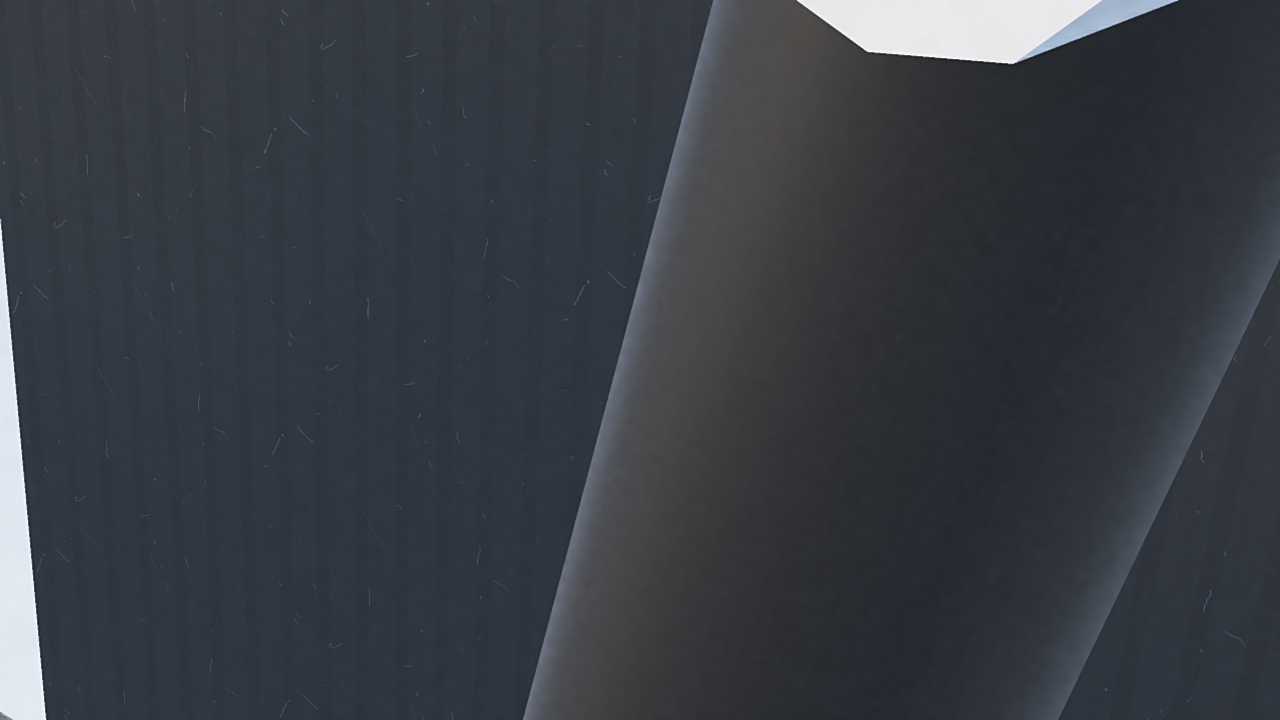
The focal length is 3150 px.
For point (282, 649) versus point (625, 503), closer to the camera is point (625, 503).
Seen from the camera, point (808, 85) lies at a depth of 36.3 centimetres.
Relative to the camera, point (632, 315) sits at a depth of 43.4 centimetres.
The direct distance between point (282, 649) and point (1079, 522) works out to 104.9 centimetres.
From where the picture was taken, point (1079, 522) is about 40.3 centimetres away.
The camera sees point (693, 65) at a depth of 109.2 centimetres.
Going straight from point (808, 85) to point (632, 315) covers 7.9 centimetres.
